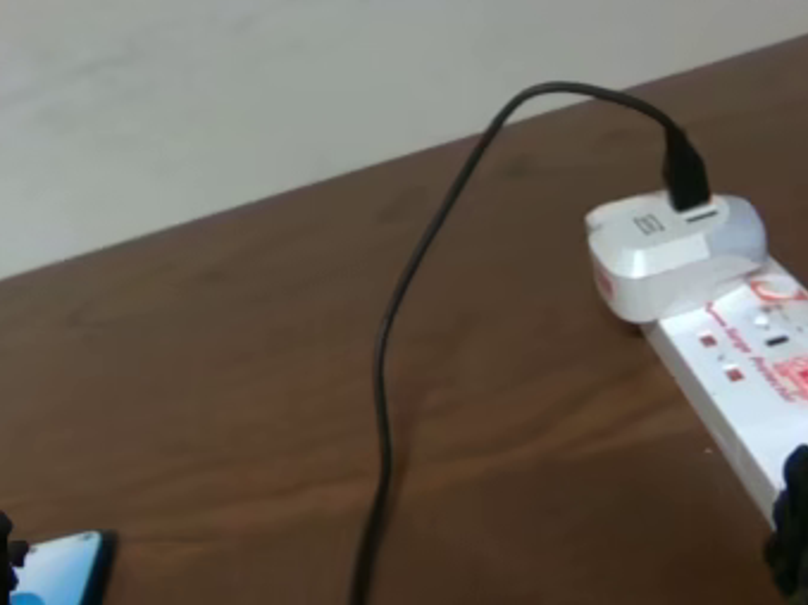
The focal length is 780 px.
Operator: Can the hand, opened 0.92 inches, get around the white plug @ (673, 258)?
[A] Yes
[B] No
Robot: [B] No
